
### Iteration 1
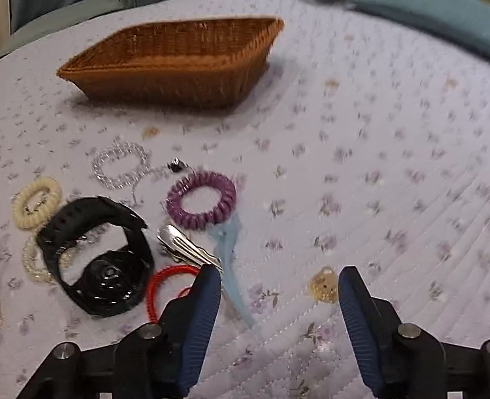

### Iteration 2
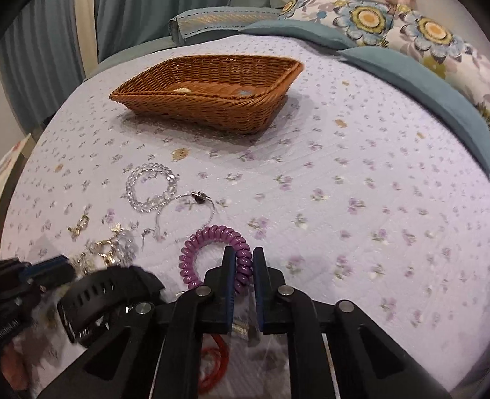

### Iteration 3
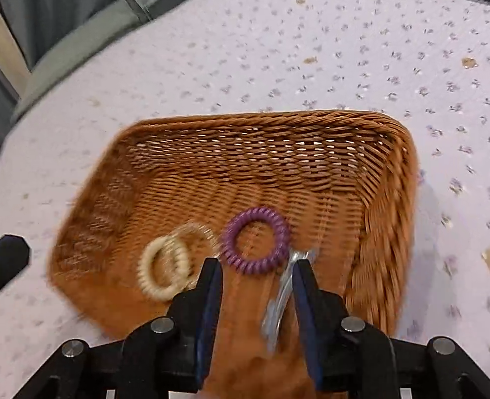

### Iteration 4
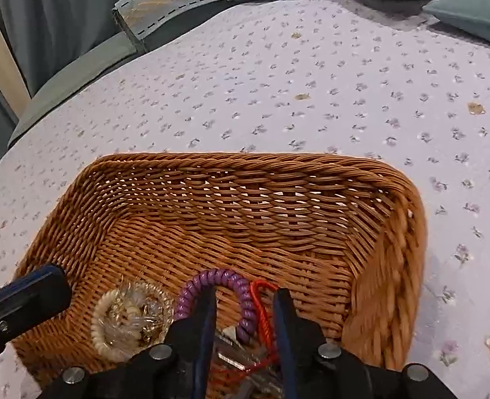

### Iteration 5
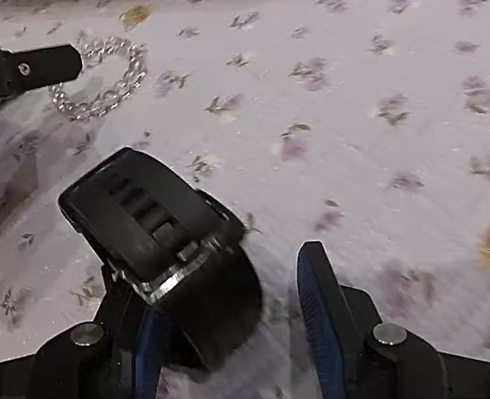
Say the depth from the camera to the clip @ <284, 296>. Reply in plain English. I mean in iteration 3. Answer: It's roughly 18.7 cm from the lens.
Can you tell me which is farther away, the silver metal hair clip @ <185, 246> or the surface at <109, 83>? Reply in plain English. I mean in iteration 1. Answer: Farther: the surface at <109, 83>
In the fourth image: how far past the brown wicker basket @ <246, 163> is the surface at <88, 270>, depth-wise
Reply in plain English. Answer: About 6.5 cm further away.
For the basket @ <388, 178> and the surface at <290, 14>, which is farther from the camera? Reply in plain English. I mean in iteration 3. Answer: the surface at <290, 14>
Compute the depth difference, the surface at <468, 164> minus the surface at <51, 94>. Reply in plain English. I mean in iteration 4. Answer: Estimated -89.5 cm.
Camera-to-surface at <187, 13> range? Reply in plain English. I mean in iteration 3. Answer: Close to 70.2 cm.
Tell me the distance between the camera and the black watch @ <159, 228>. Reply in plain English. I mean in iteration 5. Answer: 9.5 cm from the camera.
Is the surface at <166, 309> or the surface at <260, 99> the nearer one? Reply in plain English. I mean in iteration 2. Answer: The surface at <166, 309> sits closer.
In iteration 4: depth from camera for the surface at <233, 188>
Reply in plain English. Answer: The camera is 19.3 cm from the surface at <233, 188>.
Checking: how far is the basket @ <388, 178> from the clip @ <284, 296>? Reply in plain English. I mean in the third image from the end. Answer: Just about 9.9 cm.
